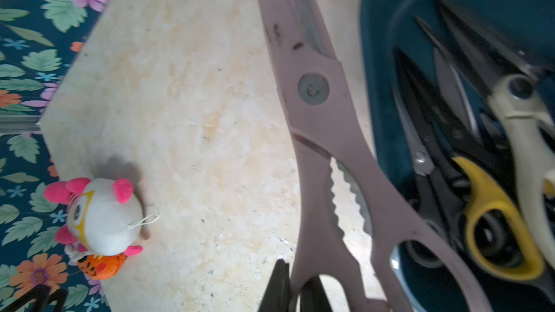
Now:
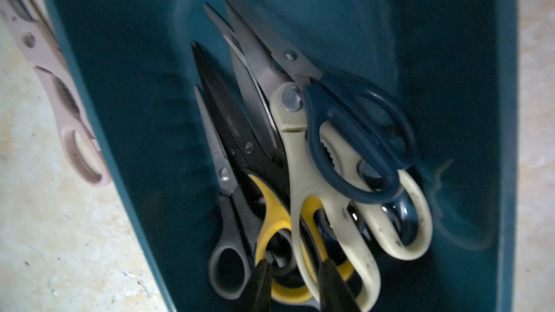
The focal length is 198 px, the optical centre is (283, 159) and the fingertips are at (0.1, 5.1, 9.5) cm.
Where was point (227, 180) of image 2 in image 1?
[423, 162]
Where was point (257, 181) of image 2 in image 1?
[467, 163]
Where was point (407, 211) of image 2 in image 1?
out of view
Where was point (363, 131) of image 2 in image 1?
out of view
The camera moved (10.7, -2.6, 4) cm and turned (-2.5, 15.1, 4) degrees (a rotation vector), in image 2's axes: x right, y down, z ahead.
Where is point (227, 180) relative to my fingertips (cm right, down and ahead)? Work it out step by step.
Match in image 1: (423, 162)
Lens distortion: small
Corrected for the turn = (423, 162) rotated by (2.5, -15.1, -4) degrees = (355, 147)
Parallax in x = 355 − 227 = 128 px
Pixels from centre = 355 − 283 = 72 px
Depth = (focal length × move right − pixels from centre × move ahead) ÷ parallax = (198 × 10.7 − 72 × 4) ÷ 128 = (2118.6 − 288) ÷ 128 = 1830.6 ÷ 128 = 14.3 cm
Right of the camera = (x − centre x) × depth ÷ focal length = (227 − 283) × 14.3 ÷ 198 = -4.0 cm
Down from the camera = (y − centre y) × depth ÷ focal length = (180 − 159) × 14.3 ÷ 198 = 1.5 cm
From the fingertips = (right, down, depth) − fingertips = (-4.0, 1.5, 14.3) − (0.1, 5.1, 9.5) = (-4.1, -3.6, 4.8) cm
Between the fingers? no
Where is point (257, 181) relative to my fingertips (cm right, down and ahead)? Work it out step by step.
Match in image 1: (467, 163)
Lens distortion: small
Corrected for the turn = (467, 163) rotated by (2.5, -15.1, -4) degrees = (387, 145)
Parallax in x = 387 − 257 = 130 px
Pixels from centre = 387 − 283 = 104 px
Depth = (focal length × move right − pixels from centre × move ahead) ÷ parallax = (198 × 10.7 − 104 × 4) ÷ 130 = (2118.6 − 416) ÷ 130 = 1702.6 ÷ 130 = 13.1 cm
Right of the camera ≈ -1.7 cm
Down from the camera ≈ 1.3 cm
From the fingertips = (right, down, depth) − fingertips = (-1.7, 1.3, 13.1) − (0.1, 5.1, 9.5) = (-1.8, -3.8, 3.6) cm
Between the fingers? no
